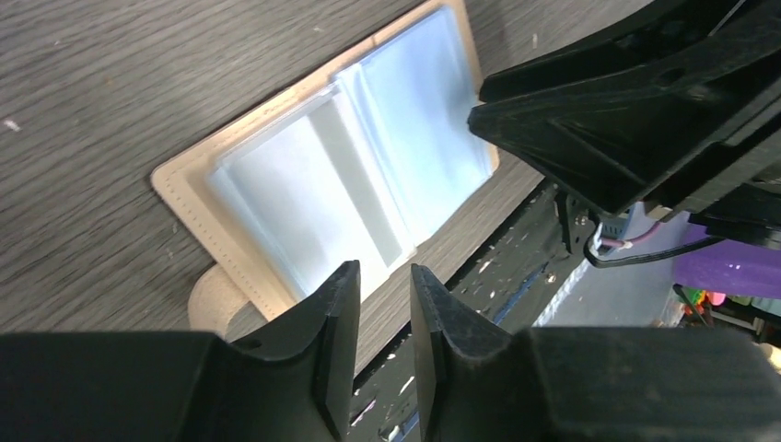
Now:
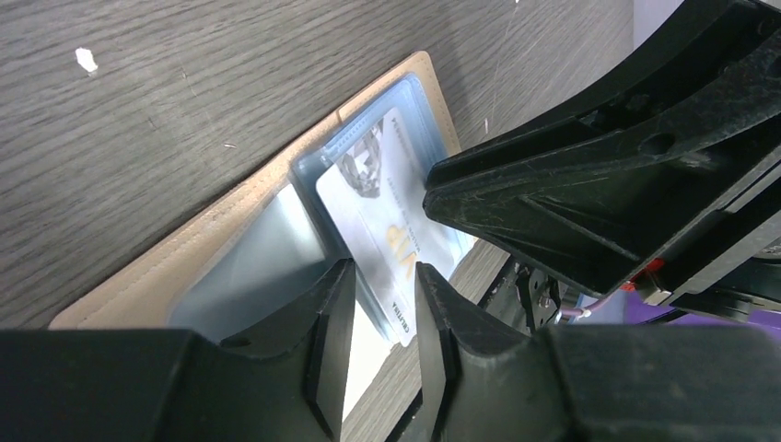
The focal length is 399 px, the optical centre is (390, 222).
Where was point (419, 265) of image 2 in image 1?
moved
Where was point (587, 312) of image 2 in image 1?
[628, 244]
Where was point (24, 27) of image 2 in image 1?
out of view
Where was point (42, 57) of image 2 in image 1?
out of view
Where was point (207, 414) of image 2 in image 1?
on the gripper
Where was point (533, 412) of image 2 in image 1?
on the gripper
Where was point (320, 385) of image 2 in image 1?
on the gripper
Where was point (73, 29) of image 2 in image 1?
out of view
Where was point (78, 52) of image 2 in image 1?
out of view
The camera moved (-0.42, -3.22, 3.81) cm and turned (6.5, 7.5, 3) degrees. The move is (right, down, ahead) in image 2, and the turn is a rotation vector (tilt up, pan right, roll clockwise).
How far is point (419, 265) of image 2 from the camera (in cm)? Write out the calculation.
Match in image 1: it moved, so can't triangulate
Depth by eye ≈ 14.2 cm
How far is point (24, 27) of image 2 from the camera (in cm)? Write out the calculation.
Match in image 1: out of view, so can't triangulate
Depth by eye ≈ 8.1 cm
